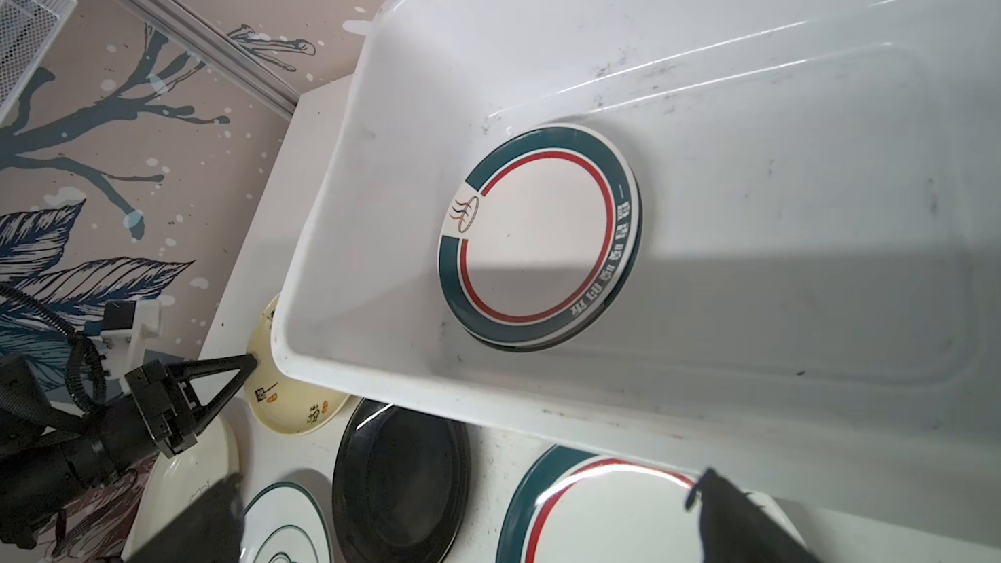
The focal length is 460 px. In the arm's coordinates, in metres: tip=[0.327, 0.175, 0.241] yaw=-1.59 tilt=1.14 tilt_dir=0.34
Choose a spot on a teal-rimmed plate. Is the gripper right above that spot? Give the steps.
Teal-rimmed plate: at (539, 238)
Going straight down, the gripper lands at: (718, 522)
Error right in the picture ≈ -0.082 m
Error up in the picture ≈ 0.190 m
Picture right, in the arm's axes = (cos(yaw), sin(yaw)) = (cos(-1.59), sin(-1.59)) = (-0.019, -1.000)
Picture up, in the arm's axes = (-sin(yaw), cos(yaw)) = (1.000, -0.019)
Move = error right × picture right + error up × picture up = -0.082 × (-0.019, -1.000) + 0.190 × (1.000, -0.019) = (0.192, 0.078) m
Target = tip + move = (0.327, 0.175) + (0.192, 0.078) = (0.519, 0.253) m
Distance to move = √(0.192² + 0.078²) = 0.207 m
Lined up (within 0.02 m)? 0.207 ≥ 0.02, so no
